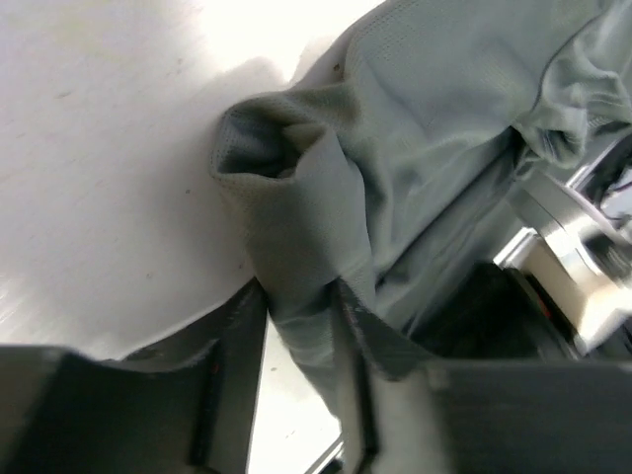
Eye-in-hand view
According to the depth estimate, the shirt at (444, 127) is 16.6 cm from the camera.
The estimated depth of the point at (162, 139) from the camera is 10.0 cm.
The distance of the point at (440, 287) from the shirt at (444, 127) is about 11.9 cm.
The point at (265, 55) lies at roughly 10.7 cm from the camera.
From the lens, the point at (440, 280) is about 24.9 cm away.
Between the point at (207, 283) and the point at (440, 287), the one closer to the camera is the point at (207, 283).
